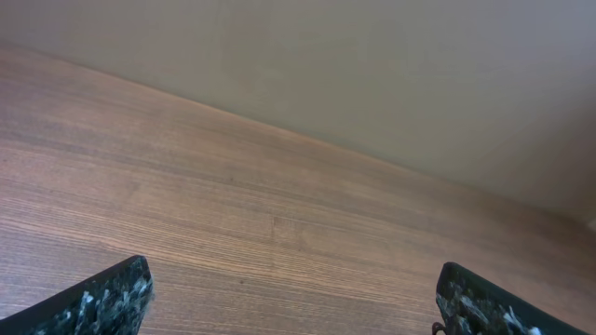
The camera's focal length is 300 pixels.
point column 200, row 87 vs point column 70, row 240, which is further away Answer: point column 200, row 87
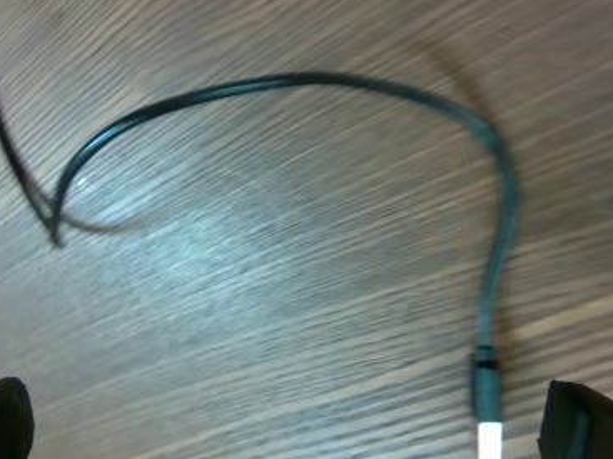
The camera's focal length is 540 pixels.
point column 256, row 413 vs point column 410, row 15, which is further away Answer: point column 256, row 413
